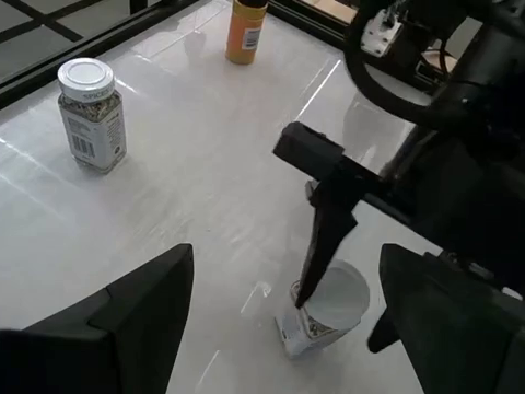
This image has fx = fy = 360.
(1) Would nudging the white-capped jar at (89,97) a little to the left in the camera's view make the gap between the white-capped jar at (89,97) and the gripper larger or smaller?
Solution: Larger.
(2) Would a small leftward shift of the gripper, as seen by the wrist camera, take it away from or toward the lid at (84,74)?
Solution: Toward.
